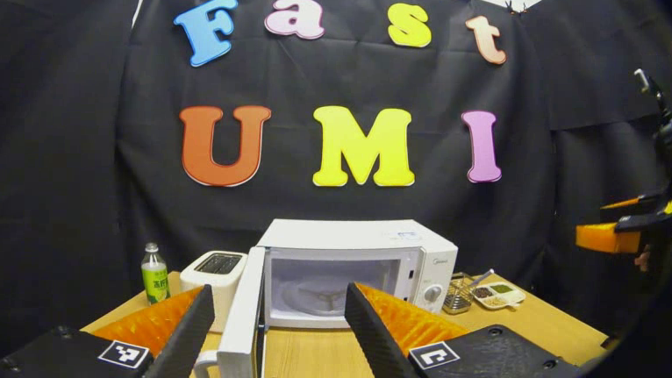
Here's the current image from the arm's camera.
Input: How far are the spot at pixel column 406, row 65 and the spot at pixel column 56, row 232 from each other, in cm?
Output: Around 139.4 centimetres
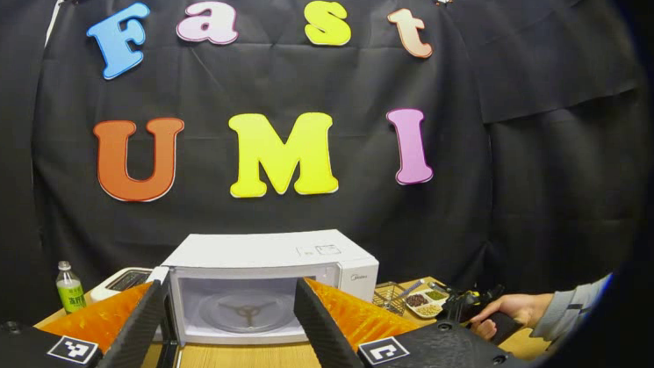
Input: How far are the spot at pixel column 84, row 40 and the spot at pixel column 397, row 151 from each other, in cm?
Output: Around 130.8 centimetres
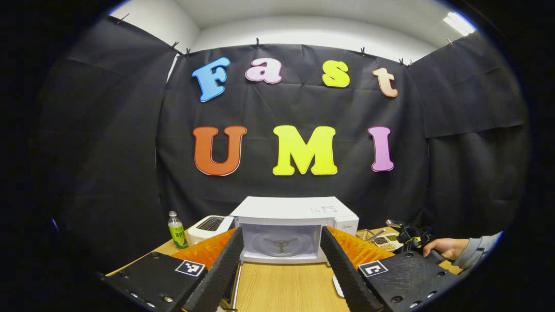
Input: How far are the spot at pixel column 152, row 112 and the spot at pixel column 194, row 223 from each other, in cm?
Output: Around 82.5 centimetres
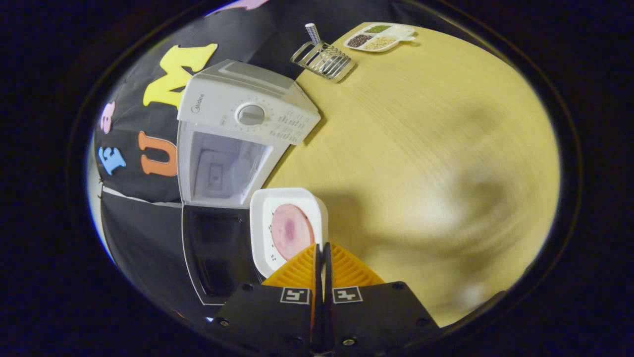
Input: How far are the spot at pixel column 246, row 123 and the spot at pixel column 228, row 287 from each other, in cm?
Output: Around 41.3 centimetres
